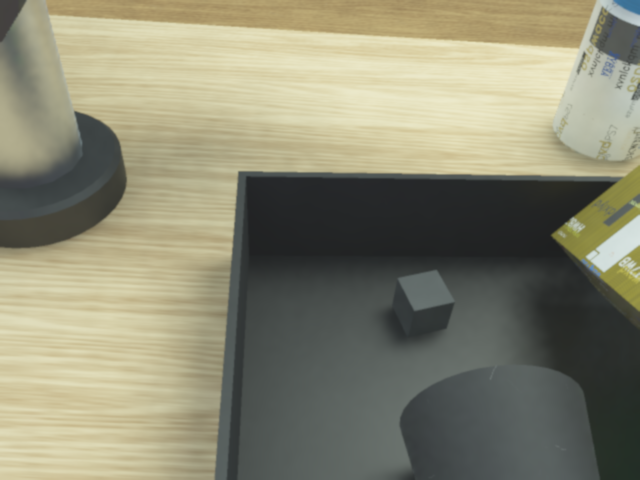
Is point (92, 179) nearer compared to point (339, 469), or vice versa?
point (339, 469)

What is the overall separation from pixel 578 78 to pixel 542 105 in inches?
3.30

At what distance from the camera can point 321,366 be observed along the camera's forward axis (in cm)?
39.6

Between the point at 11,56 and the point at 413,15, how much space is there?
1.85 meters

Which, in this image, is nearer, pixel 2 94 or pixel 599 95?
pixel 2 94

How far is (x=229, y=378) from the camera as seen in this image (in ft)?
1.00

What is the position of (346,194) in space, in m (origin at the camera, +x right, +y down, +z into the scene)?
(0.017, -0.029, 0.420)

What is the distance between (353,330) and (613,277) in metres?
0.16

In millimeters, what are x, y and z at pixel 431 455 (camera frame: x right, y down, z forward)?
(50, 96, 292)

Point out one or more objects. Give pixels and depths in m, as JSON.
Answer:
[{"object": "block", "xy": [422, 303], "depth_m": 0.400}]

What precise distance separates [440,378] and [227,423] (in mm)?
156

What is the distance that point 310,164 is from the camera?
537mm

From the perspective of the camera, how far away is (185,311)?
1.391 feet

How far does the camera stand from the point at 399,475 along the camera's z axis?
35.0cm

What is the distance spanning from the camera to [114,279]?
0.44m

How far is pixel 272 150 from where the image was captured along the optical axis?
1.795ft

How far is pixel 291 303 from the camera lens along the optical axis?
0.43 meters

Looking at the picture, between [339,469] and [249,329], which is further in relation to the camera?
[249,329]
